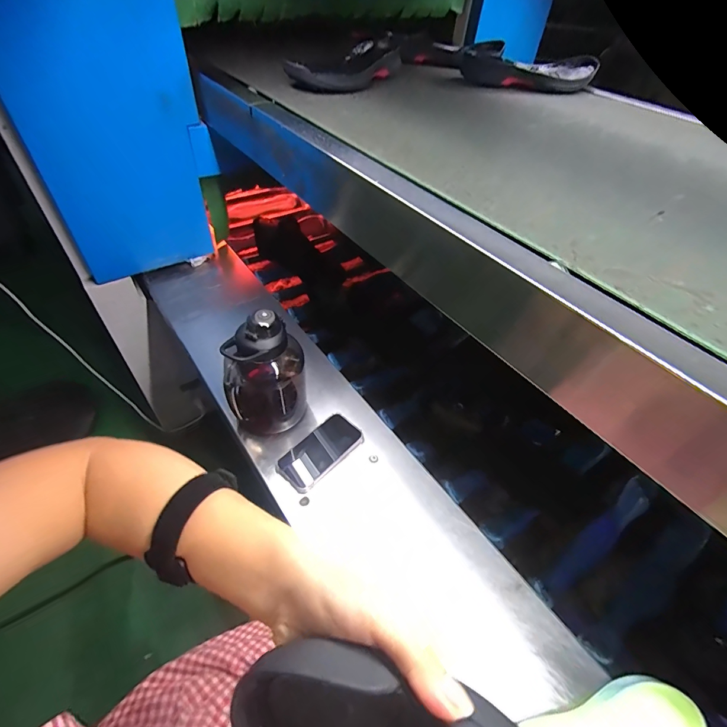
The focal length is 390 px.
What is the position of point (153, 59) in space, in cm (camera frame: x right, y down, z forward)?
(-42.3, -61.3, 78.2)

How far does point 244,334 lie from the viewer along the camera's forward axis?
1.919 ft

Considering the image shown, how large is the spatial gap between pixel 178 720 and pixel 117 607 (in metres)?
0.970

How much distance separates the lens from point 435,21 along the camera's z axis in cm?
110.7

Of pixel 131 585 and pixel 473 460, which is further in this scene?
pixel 131 585

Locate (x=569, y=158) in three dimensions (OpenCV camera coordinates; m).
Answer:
(0.321, -0.320, 0.605)

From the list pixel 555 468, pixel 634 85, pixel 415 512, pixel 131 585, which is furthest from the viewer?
pixel 634 85

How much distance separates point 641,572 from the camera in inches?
25.89

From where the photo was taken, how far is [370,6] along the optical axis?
3.225 ft

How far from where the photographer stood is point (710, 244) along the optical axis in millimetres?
435

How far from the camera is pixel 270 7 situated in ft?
2.779

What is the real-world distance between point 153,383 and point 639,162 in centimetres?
135.9

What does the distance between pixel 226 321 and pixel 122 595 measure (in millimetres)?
881

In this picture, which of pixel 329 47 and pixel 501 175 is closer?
pixel 501 175

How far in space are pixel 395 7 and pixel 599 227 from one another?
38.70 inches

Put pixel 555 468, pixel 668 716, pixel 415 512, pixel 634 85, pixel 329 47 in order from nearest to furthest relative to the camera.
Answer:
pixel 668 716 → pixel 415 512 → pixel 555 468 → pixel 329 47 → pixel 634 85

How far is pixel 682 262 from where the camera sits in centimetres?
39.6

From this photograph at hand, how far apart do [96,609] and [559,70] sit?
186.4 cm

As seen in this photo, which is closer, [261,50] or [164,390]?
[261,50]

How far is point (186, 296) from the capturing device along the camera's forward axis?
0.990 m

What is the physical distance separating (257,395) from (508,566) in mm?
479

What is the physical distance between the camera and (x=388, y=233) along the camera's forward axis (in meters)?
0.664

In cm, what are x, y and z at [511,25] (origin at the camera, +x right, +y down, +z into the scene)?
(43.6, -99.8, 114.6)
